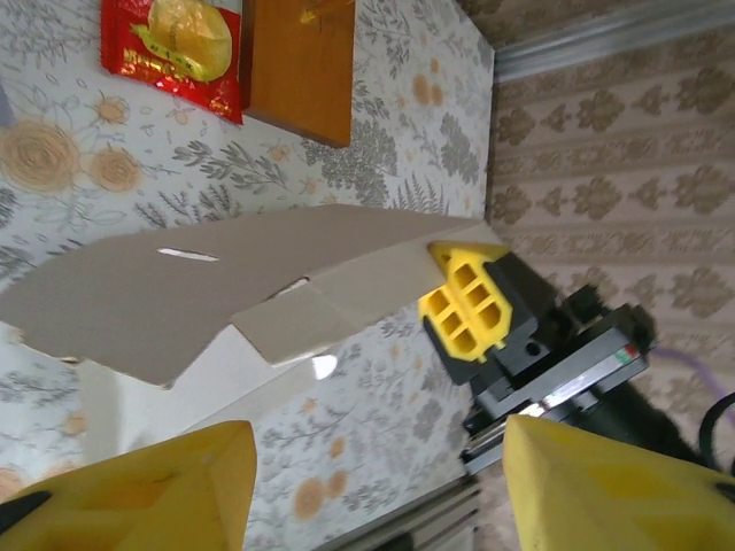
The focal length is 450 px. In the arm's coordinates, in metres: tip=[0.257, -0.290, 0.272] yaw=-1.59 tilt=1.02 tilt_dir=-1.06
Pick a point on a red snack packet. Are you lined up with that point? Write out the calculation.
Red snack packet: pixel (177, 46)
Spot straight below the gripper: (2, 341)
Error right in the picture ≈ 0.093 m
Error up in the picture ≈ 0.193 m
Picture right, in the arm's axes = (cos(yaw), sin(yaw)) = (cos(-1.59), sin(-1.59)) = (-0.019, -1.000)
Picture up, in the arm's axes = (-sin(yaw), cos(yaw)) = (1.000, -0.019)
Move = error right × picture right + error up × picture up = 0.093 × (-0.019, -1.000) + 0.193 × (1.000, -0.019) = (0.191, -0.097) m
New position = tip + move = (0.257, -0.290) + (0.191, -0.097) = (0.448, -0.387) m
Length of the move = √(0.191² + (-0.097)²) = 0.214 m
Lined up (within 0.02 m)? 0.214 ≥ 0.02, so no
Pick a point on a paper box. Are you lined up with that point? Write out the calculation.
Paper box: pixel (198, 326)
Spot straight below the gripper: (2, 341)
Error right in the picture ≈ 0.002 m
Error up in the picture ≈ 0.019 m
Picture right, in the arm's axes = (cos(yaw), sin(yaw)) = (cos(-1.59), sin(-1.59)) = (-0.019, -1.000)
Picture up, in the arm's axes = (-sin(yaw), cos(yaw)) = (1.000, -0.019)
Move = error right × picture right + error up × picture up = 0.002 × (-0.019, -1.000) + 0.019 × (1.000, -0.019) = (0.019, -0.002) m
New position = tip + move = (0.257, -0.290) + (0.019, -0.002) = (0.276, -0.292) m
Length of the move = √(0.019² + (-0.002)²) = 0.019 m
Lined up (within 0.02 m)? 0.019 < 0.02, so yes
